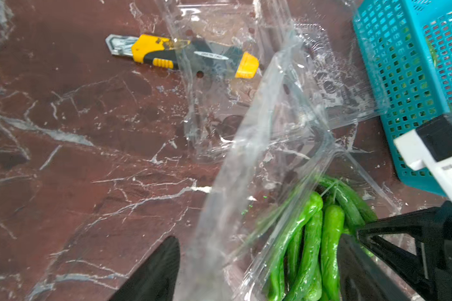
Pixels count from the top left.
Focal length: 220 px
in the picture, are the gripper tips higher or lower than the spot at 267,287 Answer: Higher
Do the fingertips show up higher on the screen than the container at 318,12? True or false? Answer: False
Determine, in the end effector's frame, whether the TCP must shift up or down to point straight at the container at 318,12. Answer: Up
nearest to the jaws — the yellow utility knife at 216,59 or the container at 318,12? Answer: The yellow utility knife
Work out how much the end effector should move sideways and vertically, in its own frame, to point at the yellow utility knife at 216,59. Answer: 4.6 cm to the left, 3.8 cm up
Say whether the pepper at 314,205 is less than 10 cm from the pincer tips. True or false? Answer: False
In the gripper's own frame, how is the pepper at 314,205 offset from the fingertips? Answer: 6.3 cm to the right, 9.6 cm down, 11.0 cm forward
